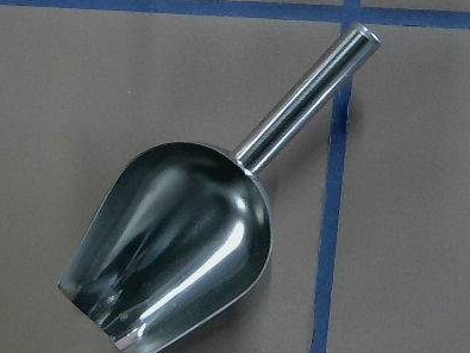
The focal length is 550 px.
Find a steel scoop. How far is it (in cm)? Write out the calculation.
Position in the image: (175, 246)
Edge pixels: (92, 321), (377, 41)
Span in the image = sqrt((377 - 92)^2 + (321 - 41)^2) = 400 px
True span: about 23.4 cm
Distance from the camera = focal length * true span / span in the image = 550 * 23.4 / 400 = 32.2 cm
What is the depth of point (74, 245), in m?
0.360
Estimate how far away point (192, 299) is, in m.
0.322
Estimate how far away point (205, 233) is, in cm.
31.9
